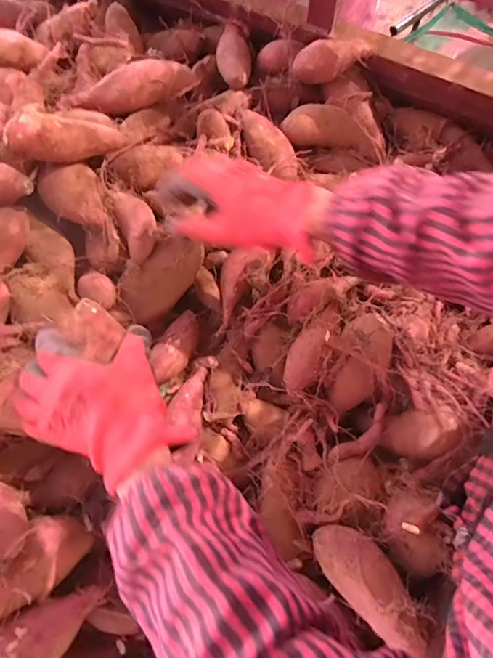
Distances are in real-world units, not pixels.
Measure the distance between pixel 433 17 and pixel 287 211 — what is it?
0.754 metres

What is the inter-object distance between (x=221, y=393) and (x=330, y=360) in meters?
0.127

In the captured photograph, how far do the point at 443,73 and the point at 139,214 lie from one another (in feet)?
1.520

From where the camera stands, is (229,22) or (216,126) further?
(229,22)

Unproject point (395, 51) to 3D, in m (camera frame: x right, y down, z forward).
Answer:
(0.210, -0.393, 0.619)

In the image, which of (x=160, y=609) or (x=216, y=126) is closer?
(x=160, y=609)

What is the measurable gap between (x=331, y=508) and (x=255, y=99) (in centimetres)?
55.7

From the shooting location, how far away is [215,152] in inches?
23.75

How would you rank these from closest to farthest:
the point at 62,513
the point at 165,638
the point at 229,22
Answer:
the point at 165,638, the point at 62,513, the point at 229,22

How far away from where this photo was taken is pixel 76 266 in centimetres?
52.8

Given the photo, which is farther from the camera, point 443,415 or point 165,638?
point 443,415

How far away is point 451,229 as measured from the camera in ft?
1.156

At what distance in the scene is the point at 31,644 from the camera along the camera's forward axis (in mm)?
410

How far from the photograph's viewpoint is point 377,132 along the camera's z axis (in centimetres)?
67.3

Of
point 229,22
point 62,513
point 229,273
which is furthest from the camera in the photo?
point 229,22

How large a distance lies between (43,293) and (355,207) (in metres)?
0.358

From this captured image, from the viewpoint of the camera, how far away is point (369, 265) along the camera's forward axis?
40.4cm

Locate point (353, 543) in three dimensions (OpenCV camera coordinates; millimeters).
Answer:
(103, 206, 458)

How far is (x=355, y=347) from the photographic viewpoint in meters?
0.498

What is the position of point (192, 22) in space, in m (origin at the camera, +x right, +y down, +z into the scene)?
(-0.090, -0.506, 0.713)

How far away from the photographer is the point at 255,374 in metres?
0.534

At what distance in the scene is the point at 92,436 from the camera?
1.186 ft

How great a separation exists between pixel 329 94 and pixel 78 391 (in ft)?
1.832
